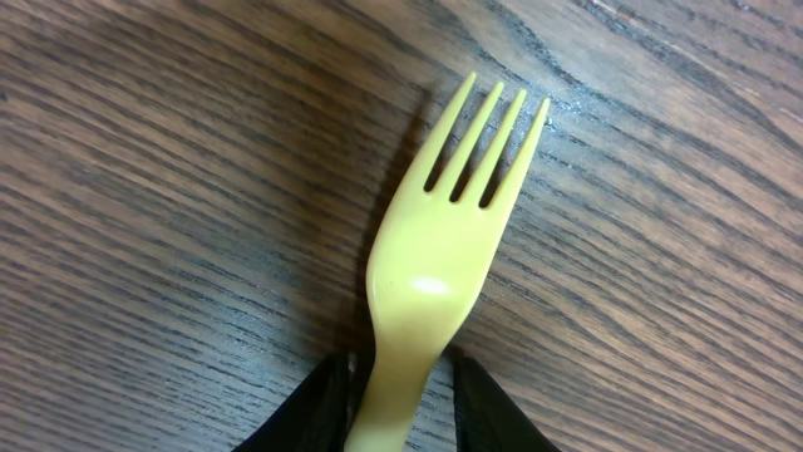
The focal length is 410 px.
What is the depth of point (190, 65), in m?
0.079
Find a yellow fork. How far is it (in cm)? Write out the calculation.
Pixel: (439, 234)
Edges: (372, 245), (481, 288)
Size in the image = sqrt((481 - 372)^2 + (288 - 245)^2) = 117 px
Actual size ≈ 2.4 cm
Depth = focal length * actual size / size in the image = 410 * 2.4 / 117 = 8.4 cm
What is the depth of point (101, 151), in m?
0.082
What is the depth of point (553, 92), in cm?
8.2
